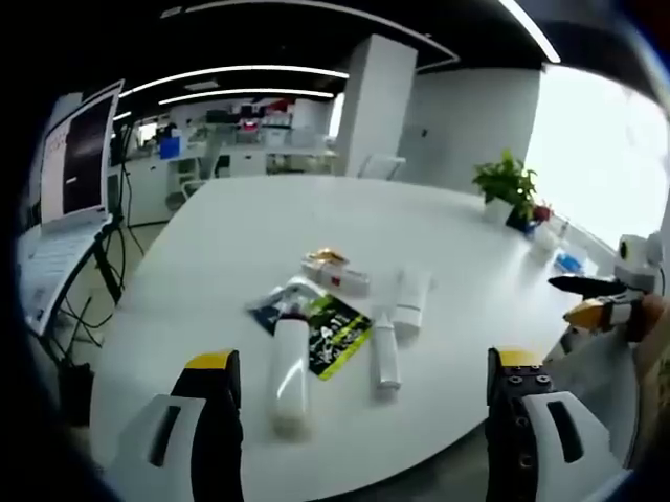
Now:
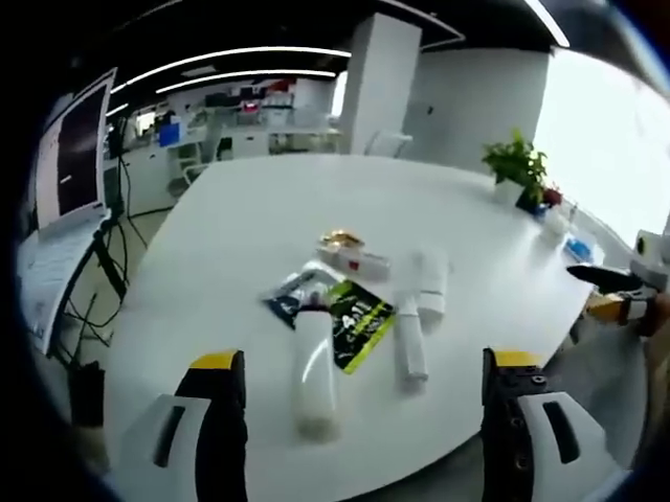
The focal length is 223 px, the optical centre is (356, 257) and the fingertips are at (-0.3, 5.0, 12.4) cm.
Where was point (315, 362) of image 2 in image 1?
[290, 368]
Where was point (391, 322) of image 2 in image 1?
[367, 334]
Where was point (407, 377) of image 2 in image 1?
[379, 385]
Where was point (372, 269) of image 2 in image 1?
[352, 285]
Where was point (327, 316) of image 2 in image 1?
[304, 326]
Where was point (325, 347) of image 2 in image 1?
[300, 354]
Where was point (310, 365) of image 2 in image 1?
[285, 370]
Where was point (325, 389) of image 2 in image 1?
[298, 393]
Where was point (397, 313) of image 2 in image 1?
[373, 325]
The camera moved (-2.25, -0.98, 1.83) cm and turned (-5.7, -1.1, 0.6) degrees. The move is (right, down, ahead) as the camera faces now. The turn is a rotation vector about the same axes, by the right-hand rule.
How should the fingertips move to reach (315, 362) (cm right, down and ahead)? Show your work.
Same point in image 1: (290, 368)
Lens distortion: too large to triangulate
Depth ≈ 19.0 cm
Right of the camera ≈ -3.9 cm
Down from the camera ≈ 9.8 cm
Offset = (right, down, depth) - fingertips = (-3.9, 9.8, 19.0) - (-0.3, 5.0, 12.4) = (-3.6, 4.8, 6.6) cm
Between the fingers? no
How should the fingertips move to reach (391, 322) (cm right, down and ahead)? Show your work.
Same point in image 1: (367, 334)
Lens distortion: small
Without the rotation = (367, 334) rotated by (5.7, 1.1, -0.6) degrees = (372, 310)
Shift in x = 372 - 391 = -19 px
Pixels from centre = 372 - 356 = 16 px
Depth = (focal length * move right - pixels from centre * move ahead) / shift = (223 * (-2.25) - 16 * 1.83) / (-19) = (-501.75 - 29.28) / (-19) = -531.03 / (-19) = 27.9 cm
Right of the camera ≈ 4.5 cm
Down from the camera ≈ 8.4 cm
Offset = (right, down, depth) - fingertips = (4.5, 8.4, 27.9) - (-0.3, 5.0, 12.4) = (4.8, 3.4, 15.5) cm
Between the fingers? no
